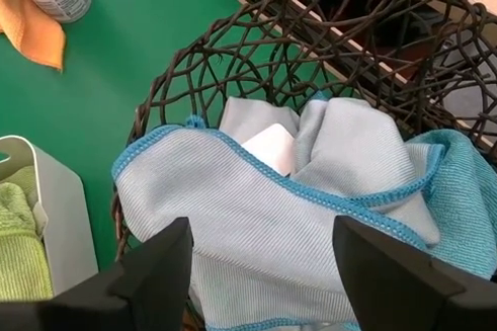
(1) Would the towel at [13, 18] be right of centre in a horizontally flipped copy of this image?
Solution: yes
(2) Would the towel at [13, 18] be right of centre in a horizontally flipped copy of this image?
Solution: yes
